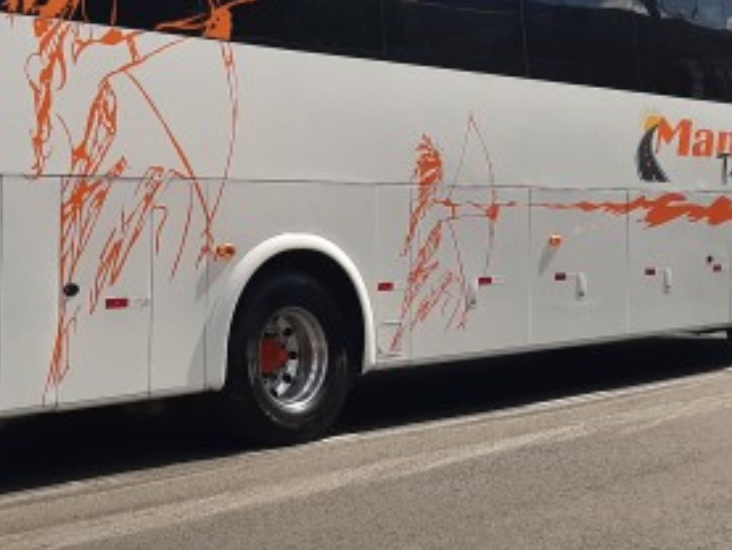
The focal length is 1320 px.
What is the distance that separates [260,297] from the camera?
26.5 ft

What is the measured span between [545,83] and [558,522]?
494cm

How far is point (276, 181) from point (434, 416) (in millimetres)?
2574

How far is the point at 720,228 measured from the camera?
41.5 ft

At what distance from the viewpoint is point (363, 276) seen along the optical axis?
8.78m

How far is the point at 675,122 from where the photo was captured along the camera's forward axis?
11983mm

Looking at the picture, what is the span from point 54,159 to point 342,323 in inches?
99.8

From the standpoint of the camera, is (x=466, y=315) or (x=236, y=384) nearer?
(x=236, y=384)

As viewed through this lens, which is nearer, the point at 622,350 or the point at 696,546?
the point at 696,546

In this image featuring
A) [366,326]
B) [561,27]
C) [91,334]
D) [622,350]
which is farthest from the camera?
[622,350]

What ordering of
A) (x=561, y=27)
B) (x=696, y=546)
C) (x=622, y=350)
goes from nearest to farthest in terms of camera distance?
(x=696, y=546) → (x=561, y=27) → (x=622, y=350)

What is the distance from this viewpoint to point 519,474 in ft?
24.6

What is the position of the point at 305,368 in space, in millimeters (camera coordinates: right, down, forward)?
(-397, 599, 8573)

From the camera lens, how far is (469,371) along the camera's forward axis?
515 inches

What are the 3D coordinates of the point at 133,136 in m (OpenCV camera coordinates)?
(-1.31, -0.78, 7.32)

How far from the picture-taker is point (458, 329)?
959cm

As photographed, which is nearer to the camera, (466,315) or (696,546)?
(696,546)

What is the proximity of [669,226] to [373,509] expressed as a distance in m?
6.17

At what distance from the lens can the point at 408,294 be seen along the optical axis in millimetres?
9149

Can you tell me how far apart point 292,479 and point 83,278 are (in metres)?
1.57

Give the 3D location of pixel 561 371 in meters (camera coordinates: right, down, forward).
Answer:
(1.83, 0.89, 12.90)

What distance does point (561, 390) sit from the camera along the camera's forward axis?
11.5 meters

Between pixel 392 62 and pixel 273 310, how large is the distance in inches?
79.8
